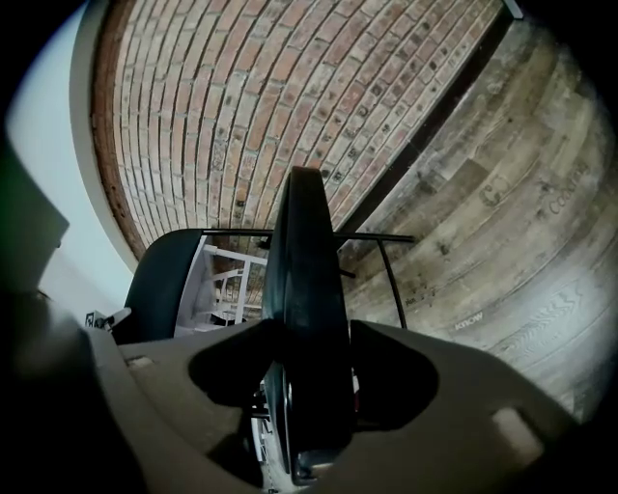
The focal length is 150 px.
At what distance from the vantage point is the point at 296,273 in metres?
0.094

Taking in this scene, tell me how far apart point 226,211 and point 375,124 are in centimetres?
72.1

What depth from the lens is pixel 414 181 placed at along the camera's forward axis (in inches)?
19.92

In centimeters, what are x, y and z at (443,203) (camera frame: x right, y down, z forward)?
(45.8, -15.4, 39.1)

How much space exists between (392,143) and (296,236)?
632mm

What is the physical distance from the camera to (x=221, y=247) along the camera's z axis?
2.634ft

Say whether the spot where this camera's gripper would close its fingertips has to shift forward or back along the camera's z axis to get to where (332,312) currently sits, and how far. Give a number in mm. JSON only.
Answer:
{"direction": "back", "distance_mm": 21}

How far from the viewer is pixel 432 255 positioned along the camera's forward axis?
0.401m

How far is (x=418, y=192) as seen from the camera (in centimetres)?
48.5

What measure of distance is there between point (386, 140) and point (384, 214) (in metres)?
0.315

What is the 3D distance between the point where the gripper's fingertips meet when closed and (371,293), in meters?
0.565

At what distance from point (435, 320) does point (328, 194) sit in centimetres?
62.1

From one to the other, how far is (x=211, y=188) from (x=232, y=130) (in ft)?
0.848

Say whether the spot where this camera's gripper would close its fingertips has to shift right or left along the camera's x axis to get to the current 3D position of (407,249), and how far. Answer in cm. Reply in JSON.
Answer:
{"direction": "right", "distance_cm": 36.8}

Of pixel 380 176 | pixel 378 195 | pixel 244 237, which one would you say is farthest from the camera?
pixel 244 237

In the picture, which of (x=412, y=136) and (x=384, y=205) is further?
(x=384, y=205)

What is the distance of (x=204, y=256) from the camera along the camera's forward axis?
67.4cm

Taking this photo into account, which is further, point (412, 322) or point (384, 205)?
point (384, 205)

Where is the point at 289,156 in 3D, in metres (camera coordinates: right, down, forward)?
(-0.080, -0.335, 0.485)

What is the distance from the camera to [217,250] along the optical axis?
62.9cm

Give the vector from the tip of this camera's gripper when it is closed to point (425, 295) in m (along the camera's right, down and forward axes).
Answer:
(0.375, 0.101, 0.282)

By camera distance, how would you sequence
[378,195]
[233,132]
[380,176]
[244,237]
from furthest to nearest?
[244,237]
[378,195]
[380,176]
[233,132]

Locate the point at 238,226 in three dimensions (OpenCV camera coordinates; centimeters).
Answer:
(-37.6, -11.2, 70.6)

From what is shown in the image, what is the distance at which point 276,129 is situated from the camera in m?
0.405

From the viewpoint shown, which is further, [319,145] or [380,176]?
[380,176]

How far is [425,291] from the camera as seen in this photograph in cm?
39.2

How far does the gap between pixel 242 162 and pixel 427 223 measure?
0.709 metres
